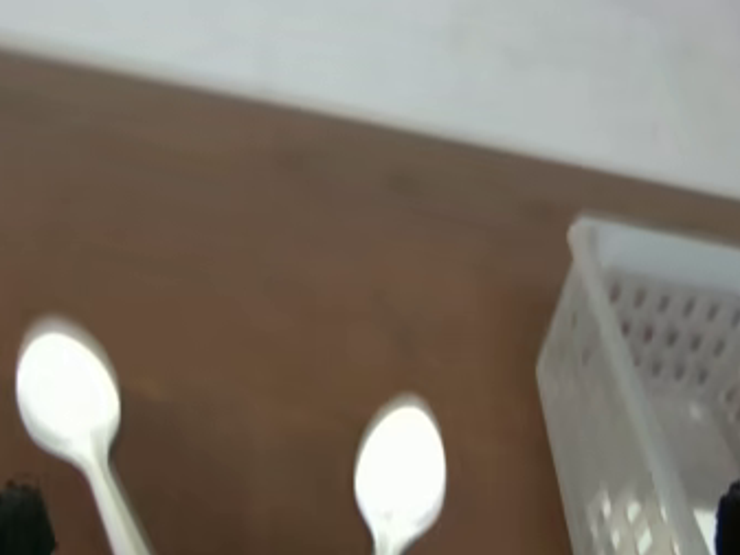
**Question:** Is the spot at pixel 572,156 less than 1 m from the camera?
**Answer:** yes

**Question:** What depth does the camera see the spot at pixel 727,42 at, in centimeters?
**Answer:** Estimated at 54.5 cm.

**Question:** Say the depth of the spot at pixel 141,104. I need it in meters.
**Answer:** The camera is 0.537 m from the spot at pixel 141,104.

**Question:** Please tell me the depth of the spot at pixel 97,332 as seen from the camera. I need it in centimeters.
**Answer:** It's roughly 33.9 cm from the lens.

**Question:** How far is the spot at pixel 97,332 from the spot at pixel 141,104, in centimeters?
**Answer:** Around 25.6 cm.

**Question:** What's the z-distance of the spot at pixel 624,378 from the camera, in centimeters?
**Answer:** It's roughly 26.1 cm from the lens.

